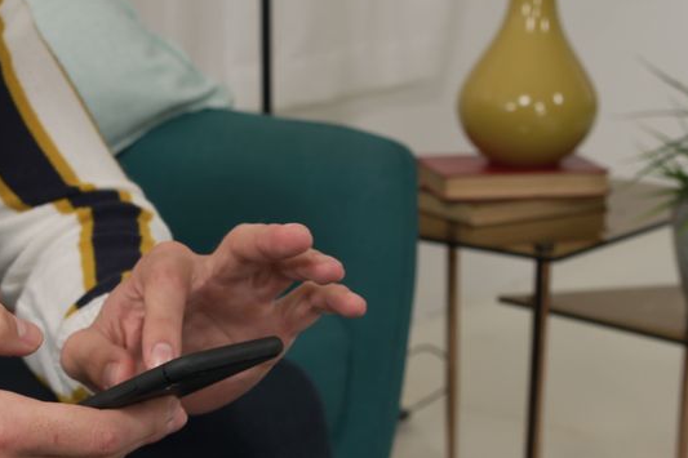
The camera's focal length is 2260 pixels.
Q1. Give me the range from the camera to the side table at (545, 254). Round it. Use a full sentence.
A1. In this image, the depth of the side table at (545, 254) is roughly 193 centimeters.

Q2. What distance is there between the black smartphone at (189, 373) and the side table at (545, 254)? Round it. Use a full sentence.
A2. Going straight from the black smartphone at (189, 373) to the side table at (545, 254) covers 81 centimeters.

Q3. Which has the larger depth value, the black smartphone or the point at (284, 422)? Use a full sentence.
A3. Of the black smartphone and the point at (284, 422), the one farther from the camera is the point at (284, 422).

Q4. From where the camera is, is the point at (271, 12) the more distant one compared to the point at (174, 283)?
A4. Yes.

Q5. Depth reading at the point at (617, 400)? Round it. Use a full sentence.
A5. The range from the camera to the point at (617, 400) is 262 centimeters.

